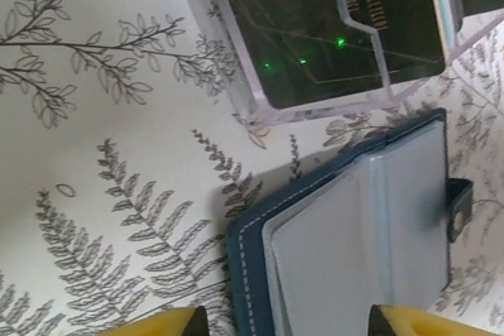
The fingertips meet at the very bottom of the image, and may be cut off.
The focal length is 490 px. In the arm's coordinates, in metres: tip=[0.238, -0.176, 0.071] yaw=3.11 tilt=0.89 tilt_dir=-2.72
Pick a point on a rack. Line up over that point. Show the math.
Rack: pixel (236, 76)
Where the gripper would land: (125, 259)
Error right in the image ≈ 0.039 m
Error up in the image ≈ 0.050 m
Image right, in the arm's axes = (cos(yaw), sin(yaw)) = (cos(3.11), sin(3.11)) = (-1.000, 0.032)
Image up, in the arm's axes = (-sin(yaw), cos(yaw)) = (-0.032, -1.000)
Move = error right × image right + error up × image up = 0.039 × (-1.000, 0.032) + 0.050 × (-0.032, -1.000) = (-0.041, -0.049) m
Goal = tip + move = (0.238, -0.176) + (-0.041, -0.049) = (0.197, -0.225) m
Distance to move = √((-0.041)² + (-0.049)²) = 0.064 m
Lined up already (within 0.02 m)? 0.064 ≥ 0.02, so no
